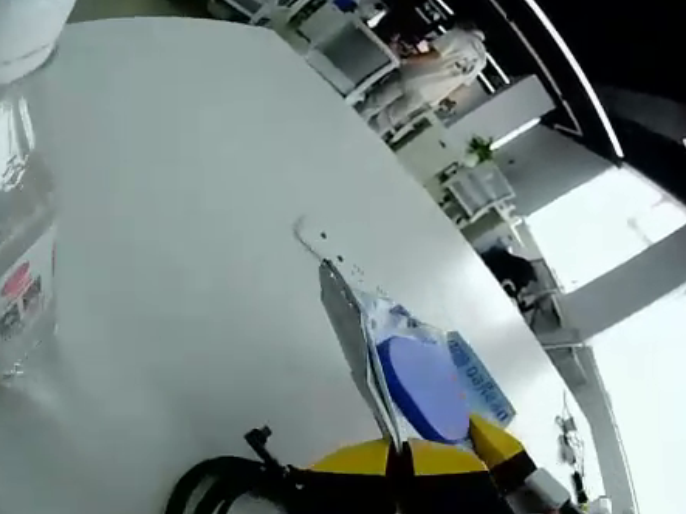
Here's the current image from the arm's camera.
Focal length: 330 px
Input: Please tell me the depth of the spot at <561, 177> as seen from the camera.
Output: 391.4 centimetres
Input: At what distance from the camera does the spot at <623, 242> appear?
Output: 247.7 centimetres
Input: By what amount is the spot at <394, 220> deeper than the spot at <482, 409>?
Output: 35.7 centimetres
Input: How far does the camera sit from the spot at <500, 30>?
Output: 395.3 centimetres
